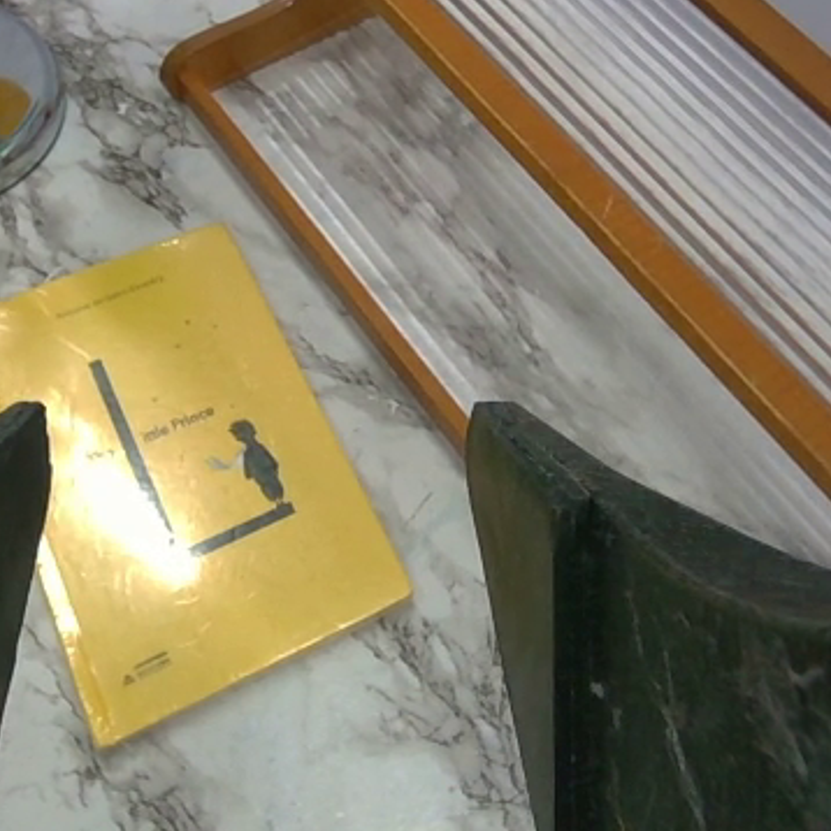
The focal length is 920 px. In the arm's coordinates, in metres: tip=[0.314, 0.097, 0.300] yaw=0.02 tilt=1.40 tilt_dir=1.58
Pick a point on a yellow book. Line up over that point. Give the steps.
Yellow book: pixel (217, 539)
Where the gripper would land: (235, 667)
Gap right in the image ≈ -0.010 m
Gap up in the image ≈ 0.053 m
Image right, in the arm's axes = (cos(yaw), sin(yaw)) = (cos(0.02), sin(0.02)) = (1.000, 0.020)
Image up, in the arm's axes = (-sin(yaw), cos(yaw)) = (-0.020, 1.000)
Move = gap right × image right + gap up × image up = -0.010 × (1.000, 0.020) + 0.053 × (-0.020, 1.000) = (-0.011, 0.053) m
New position = tip + move = (0.314, 0.097) + (-0.011, 0.053) = (0.303, 0.150) m
Distance to move = √((-0.011)² + 0.053²) = 0.054 m
Already lined up (within 0.02 m)? 0.054 ≥ 0.02, so no
